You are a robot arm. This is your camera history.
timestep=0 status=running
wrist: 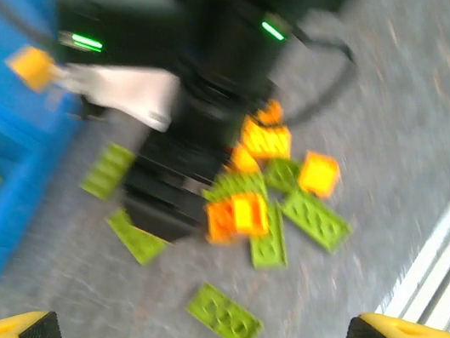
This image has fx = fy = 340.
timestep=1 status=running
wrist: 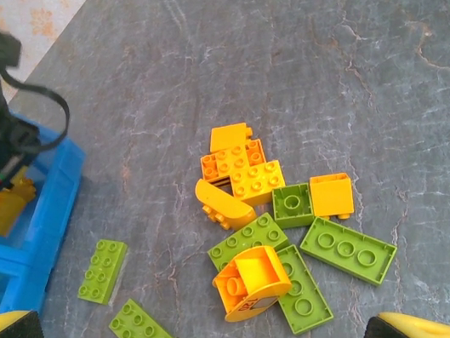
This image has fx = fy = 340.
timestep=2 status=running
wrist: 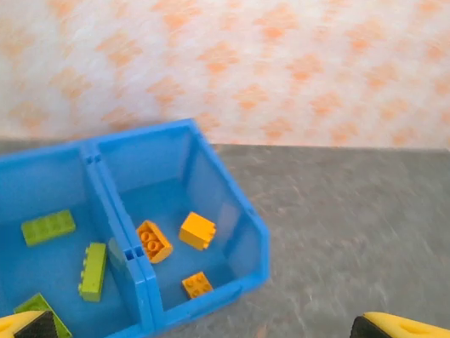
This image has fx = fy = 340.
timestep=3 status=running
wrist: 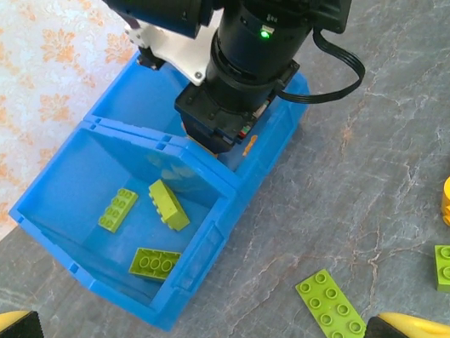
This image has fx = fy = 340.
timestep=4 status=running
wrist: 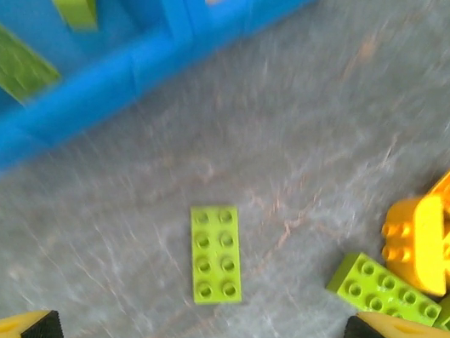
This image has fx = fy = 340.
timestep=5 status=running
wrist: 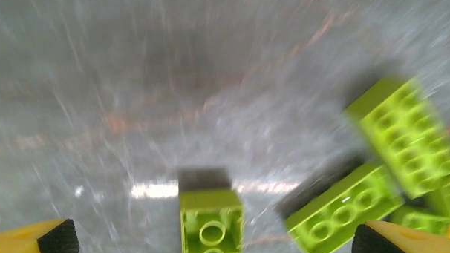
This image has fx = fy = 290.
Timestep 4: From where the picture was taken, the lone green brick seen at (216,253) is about 225 millimetres away.
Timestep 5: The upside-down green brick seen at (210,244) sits 62 millimetres from the gripper's fingertips.
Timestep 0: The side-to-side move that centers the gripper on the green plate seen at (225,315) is 20 millimetres to the right.
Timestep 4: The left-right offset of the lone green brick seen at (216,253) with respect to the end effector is 9 millimetres to the right.
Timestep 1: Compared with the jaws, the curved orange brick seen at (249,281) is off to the right.
